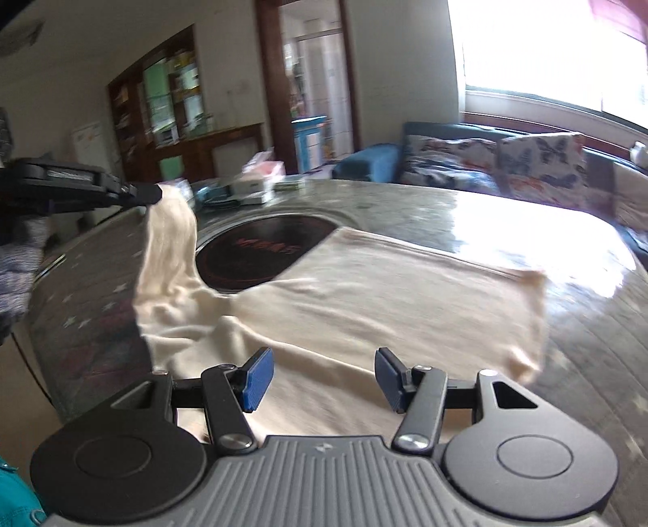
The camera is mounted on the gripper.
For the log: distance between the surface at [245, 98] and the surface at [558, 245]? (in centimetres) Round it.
279 centimetres
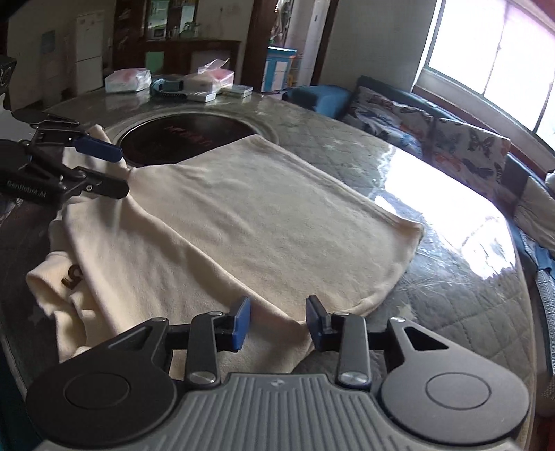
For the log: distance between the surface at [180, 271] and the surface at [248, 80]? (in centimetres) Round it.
270 centimetres
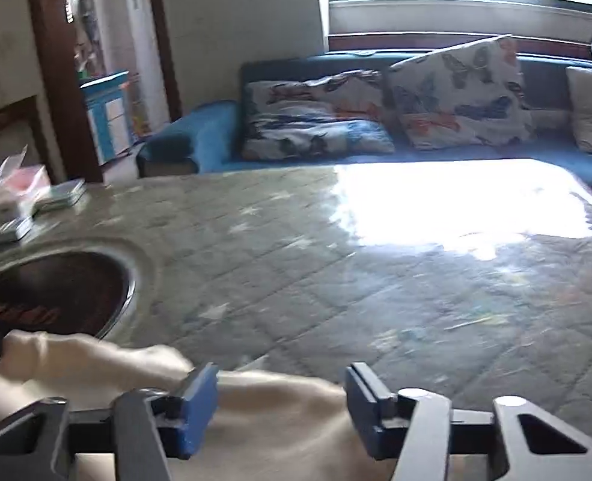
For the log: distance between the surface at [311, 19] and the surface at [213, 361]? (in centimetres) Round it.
202 centimetres
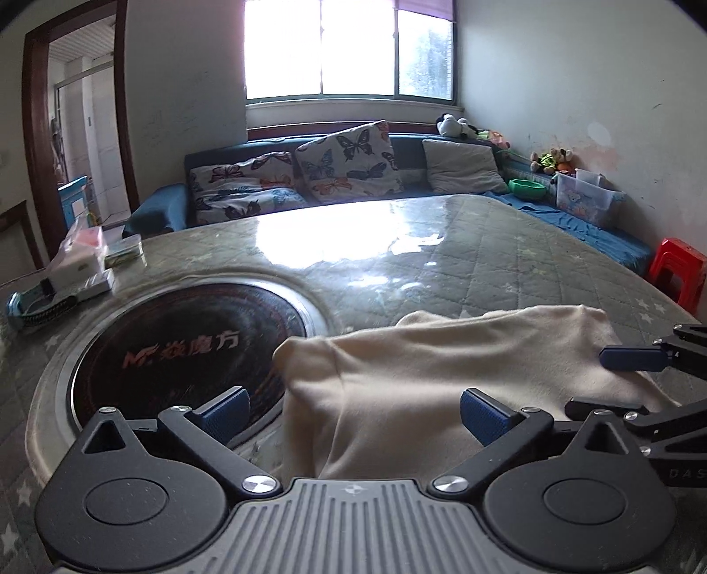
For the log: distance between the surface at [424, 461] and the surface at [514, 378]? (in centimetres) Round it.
9 centimetres
